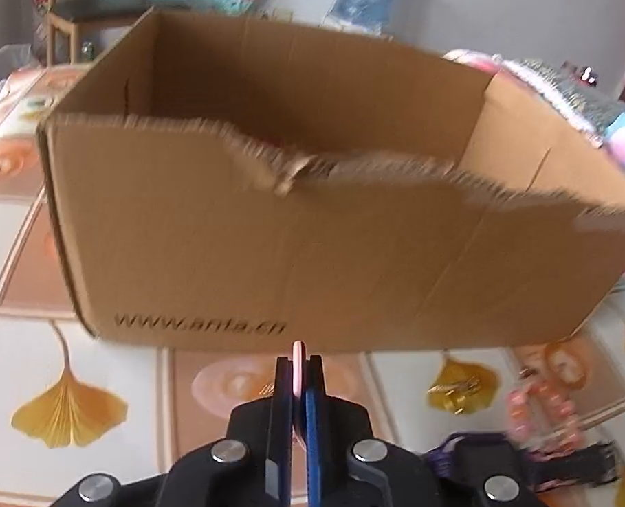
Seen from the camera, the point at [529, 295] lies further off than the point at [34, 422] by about 0.064 m.
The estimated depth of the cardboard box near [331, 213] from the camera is 0.149 m.
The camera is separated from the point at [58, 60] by 1.235 m.
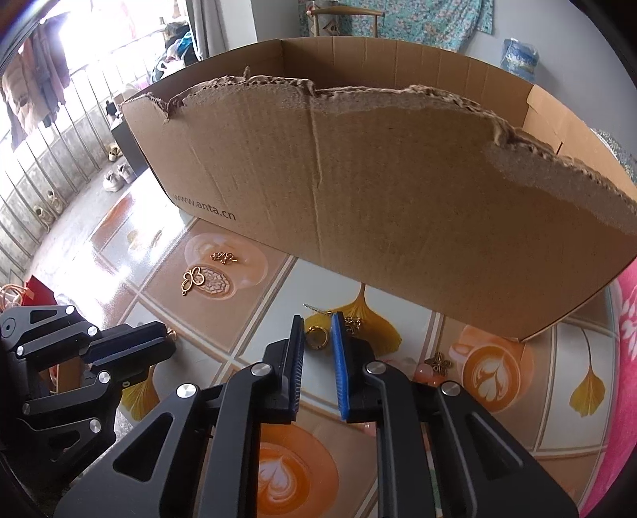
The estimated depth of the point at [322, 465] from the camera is 0.091 m.
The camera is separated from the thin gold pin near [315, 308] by 0.140 m.
